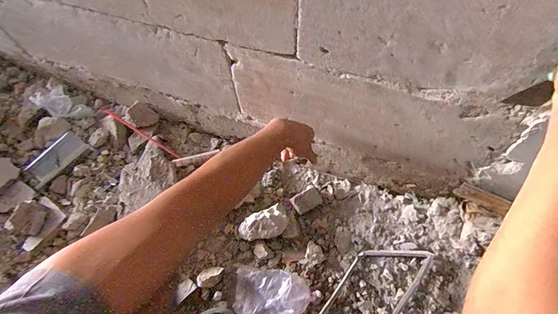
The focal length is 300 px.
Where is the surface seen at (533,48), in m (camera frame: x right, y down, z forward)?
(0.283, -0.121, 0.336)

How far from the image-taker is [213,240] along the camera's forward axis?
704 millimetres

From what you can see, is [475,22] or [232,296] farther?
[232,296]

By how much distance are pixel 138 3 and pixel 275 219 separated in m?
0.479

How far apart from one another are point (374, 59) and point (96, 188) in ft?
2.260

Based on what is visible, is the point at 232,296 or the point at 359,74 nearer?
the point at 359,74

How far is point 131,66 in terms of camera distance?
681 mm

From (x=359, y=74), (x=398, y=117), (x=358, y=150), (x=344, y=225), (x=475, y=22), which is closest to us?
(x=475, y=22)

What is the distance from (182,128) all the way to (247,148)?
47.5 centimetres

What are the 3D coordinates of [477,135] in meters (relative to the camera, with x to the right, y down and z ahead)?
(0.309, -0.034, 0.470)

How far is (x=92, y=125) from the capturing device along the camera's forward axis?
840mm

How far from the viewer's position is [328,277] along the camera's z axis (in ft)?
2.160

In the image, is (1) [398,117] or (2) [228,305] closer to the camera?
(1) [398,117]

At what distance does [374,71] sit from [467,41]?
0.117 m

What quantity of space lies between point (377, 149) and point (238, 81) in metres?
0.305

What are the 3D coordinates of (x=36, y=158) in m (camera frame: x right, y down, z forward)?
(-0.595, 0.004, 0.739)

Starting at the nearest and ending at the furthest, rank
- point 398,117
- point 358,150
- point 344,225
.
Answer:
point 398,117 → point 358,150 → point 344,225

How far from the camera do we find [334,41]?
1.370ft

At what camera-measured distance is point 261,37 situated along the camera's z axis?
1.532 feet

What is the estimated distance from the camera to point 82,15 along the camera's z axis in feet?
1.849

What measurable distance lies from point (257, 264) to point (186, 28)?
0.498 meters

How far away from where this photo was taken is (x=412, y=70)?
16.50 inches

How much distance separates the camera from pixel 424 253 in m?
0.652
